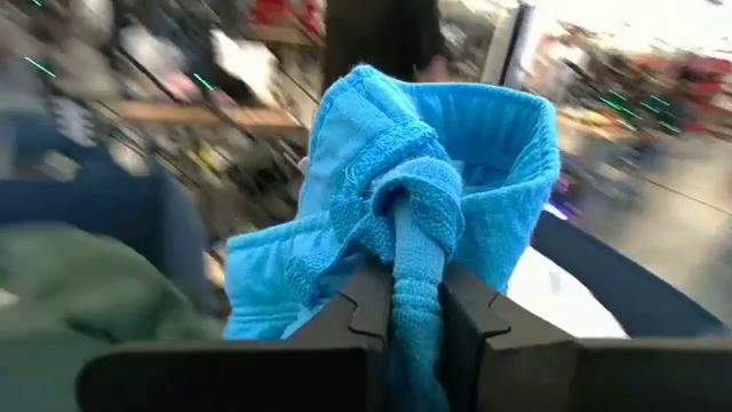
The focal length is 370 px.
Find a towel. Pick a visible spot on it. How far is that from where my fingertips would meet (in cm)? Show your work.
Where the fingertips would meet: pixel (400, 270), depth ≈ 10.9 cm
Towel: pixel (413, 218), depth ≈ 8.8 cm
Forward = object depth − fingertip depth = 8.8 − 10.9 = -2.1 cm
Right of the fingertips ≈ 0.1 cm
Down from the fingertips ≈ -1.6 cm
Distance = √(forward² + right² + down²) = √((-2.1)² + 0.1² + (-1.6)²) = 2.6 cm
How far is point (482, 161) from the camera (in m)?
0.13
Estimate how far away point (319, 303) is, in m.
0.10
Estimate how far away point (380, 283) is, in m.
0.08
